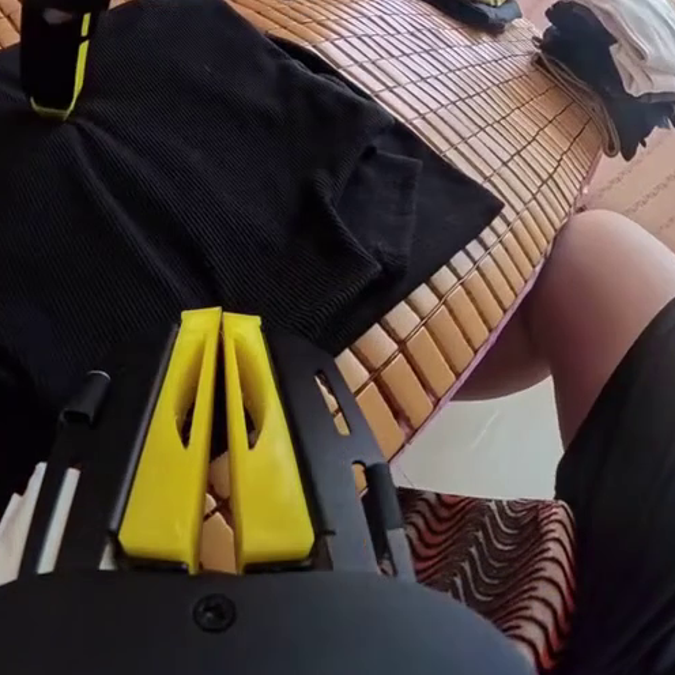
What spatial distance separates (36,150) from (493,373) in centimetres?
49.4

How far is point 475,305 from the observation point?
0.242m

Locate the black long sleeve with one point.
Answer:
(114, 218)

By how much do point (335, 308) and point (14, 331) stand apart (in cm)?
15.1

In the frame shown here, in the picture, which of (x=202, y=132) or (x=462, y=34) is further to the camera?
(x=462, y=34)

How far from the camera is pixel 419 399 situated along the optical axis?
0.666ft

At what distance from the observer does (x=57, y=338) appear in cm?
13.1

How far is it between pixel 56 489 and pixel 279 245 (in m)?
0.156

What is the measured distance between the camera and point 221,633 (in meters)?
0.044

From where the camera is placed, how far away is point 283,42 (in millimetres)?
263

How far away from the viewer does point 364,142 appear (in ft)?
0.797

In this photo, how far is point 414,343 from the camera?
0.210 m

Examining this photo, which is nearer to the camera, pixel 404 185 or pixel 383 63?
pixel 404 185

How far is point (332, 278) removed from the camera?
19.6cm

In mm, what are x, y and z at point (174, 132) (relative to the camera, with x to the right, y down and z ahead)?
(-91, -122, 191)

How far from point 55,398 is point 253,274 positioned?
0.350 ft

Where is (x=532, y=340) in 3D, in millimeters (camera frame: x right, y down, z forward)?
(206, 6, 386)

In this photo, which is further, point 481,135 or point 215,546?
point 481,135
